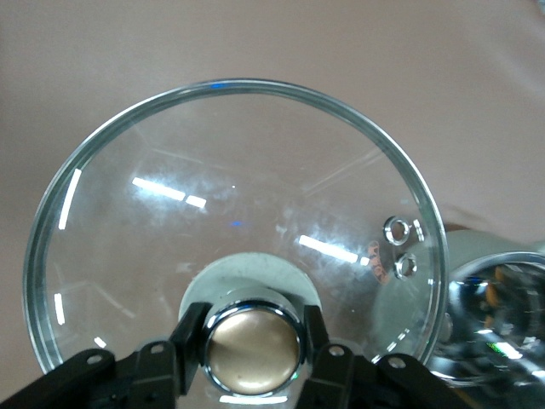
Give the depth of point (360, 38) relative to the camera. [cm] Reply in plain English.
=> In this image, the depth of point (360, 38) is roughly 46.5 centimetres.
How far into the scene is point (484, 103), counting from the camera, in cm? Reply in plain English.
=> Seen from the camera, point (484, 103) lies at a depth of 47.8 centimetres.
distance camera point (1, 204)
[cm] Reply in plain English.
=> The z-distance from the camera to point (1, 204) is 47.9 centimetres.
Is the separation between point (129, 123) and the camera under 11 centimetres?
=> no
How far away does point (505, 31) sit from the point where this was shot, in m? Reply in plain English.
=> The distance between the lens and point (505, 31) is 0.468 metres.
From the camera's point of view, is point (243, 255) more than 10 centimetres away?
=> yes
